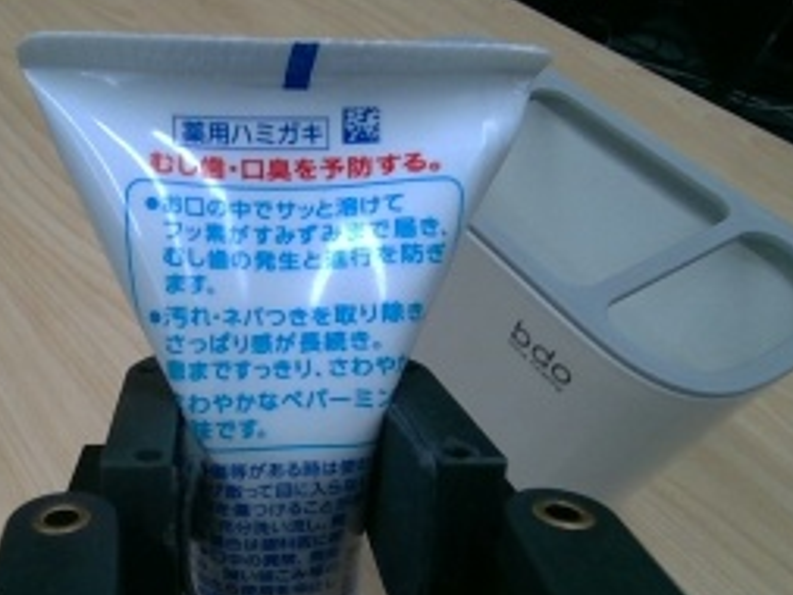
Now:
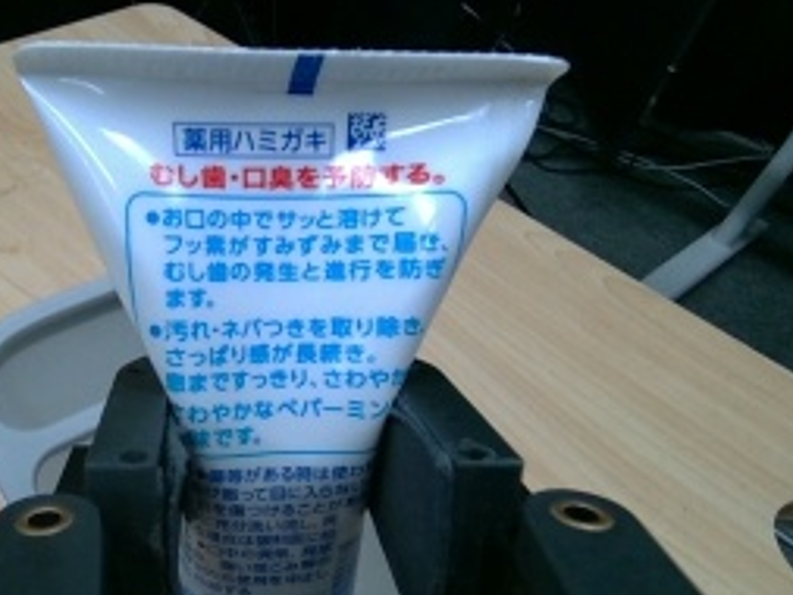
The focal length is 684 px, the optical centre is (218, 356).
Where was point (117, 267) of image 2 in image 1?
moved
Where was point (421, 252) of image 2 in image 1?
moved
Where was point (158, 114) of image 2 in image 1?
moved
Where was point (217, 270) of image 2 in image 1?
moved
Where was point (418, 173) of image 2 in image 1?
moved
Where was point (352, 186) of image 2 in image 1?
moved
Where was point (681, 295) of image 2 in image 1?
hidden
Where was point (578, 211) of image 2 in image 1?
hidden
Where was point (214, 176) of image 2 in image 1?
moved
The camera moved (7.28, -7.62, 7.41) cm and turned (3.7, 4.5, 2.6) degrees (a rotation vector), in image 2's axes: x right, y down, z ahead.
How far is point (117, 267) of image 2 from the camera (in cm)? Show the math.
Same point in image 1: it moved, so can't triangulate
Estimated depth ≈ 8.1 cm
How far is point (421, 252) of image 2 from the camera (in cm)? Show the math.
Same point in image 1: it moved, so can't triangulate
Estimated depth ≈ 8.0 cm
